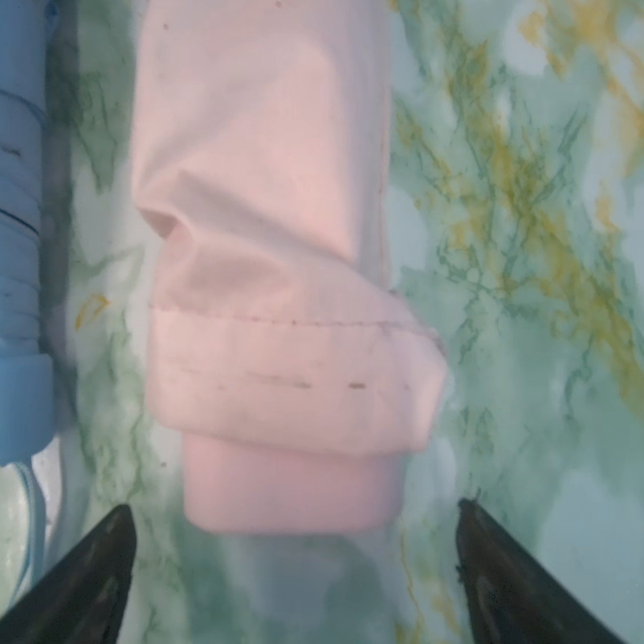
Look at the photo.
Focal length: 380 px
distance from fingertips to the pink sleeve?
4.6 centimetres.
